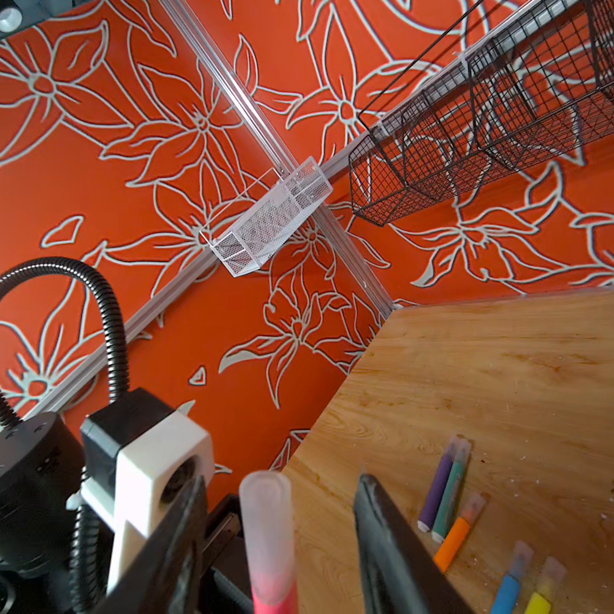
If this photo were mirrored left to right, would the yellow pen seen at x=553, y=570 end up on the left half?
yes
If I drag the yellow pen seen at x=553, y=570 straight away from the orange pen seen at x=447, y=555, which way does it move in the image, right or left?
right
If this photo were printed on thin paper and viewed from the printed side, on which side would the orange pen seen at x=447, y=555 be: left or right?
right
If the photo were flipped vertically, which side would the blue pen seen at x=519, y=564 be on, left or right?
right
